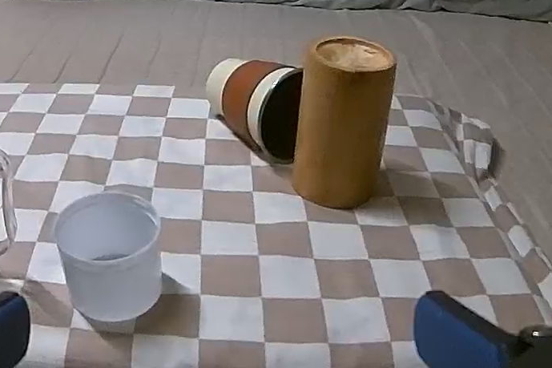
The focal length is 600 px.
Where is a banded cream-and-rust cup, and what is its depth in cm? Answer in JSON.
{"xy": [255, 106], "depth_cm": 49.0}
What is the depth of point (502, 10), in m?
1.141
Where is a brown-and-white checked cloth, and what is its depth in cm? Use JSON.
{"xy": [295, 274], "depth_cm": 39.8}
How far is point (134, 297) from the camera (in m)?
0.352
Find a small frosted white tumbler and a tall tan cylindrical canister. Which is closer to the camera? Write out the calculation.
Small frosted white tumbler: at (108, 266), depth ~ 33.2 cm
Tall tan cylindrical canister: at (343, 130), depth ~ 43.2 cm
Compare the depths: 33.2 < 43.2
Closer to the camera: small frosted white tumbler
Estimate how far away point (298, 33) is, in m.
1.011
